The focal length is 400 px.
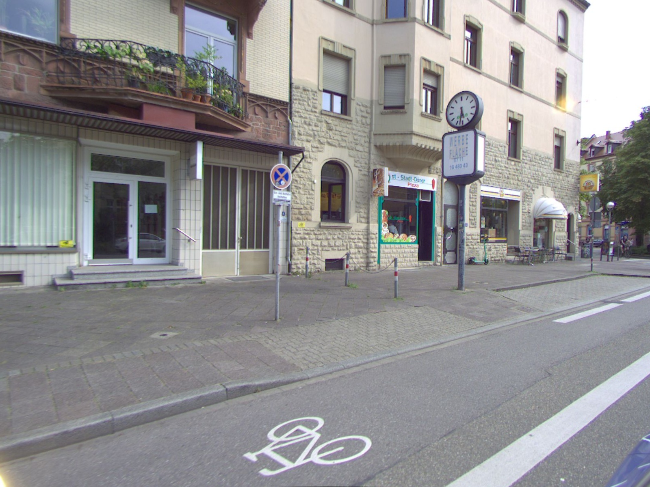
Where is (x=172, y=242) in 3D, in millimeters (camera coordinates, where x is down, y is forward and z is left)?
(-29, 10961, 4127)

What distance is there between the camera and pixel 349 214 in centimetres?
1386

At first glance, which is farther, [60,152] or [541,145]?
[541,145]

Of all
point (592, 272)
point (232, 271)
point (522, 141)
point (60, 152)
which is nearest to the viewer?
point (60, 152)

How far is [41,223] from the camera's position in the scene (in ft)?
28.9

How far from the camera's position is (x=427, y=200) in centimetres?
1650

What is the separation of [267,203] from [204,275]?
8.97ft

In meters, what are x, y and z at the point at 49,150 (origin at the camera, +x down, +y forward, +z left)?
(-1.94, 8.83, 5.98)

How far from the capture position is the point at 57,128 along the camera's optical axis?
8.84m

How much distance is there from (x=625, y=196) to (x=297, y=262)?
38680mm

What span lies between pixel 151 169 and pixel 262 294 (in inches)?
259

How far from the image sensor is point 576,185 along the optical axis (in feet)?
79.7

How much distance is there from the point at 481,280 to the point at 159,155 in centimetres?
982

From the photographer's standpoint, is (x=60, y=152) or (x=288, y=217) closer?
(x=60, y=152)

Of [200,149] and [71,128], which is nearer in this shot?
[71,128]

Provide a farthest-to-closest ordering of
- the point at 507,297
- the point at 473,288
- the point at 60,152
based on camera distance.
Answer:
the point at 473,288 → the point at 507,297 → the point at 60,152

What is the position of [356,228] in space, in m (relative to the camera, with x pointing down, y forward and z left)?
(-0.50, 13.93, -1.09)

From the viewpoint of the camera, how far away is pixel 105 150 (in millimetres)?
9942

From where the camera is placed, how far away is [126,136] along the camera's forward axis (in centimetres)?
965

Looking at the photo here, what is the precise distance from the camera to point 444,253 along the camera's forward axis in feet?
55.5

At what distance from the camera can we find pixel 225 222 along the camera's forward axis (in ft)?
37.5

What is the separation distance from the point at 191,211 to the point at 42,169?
3262 millimetres

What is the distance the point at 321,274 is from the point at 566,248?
60.3 ft
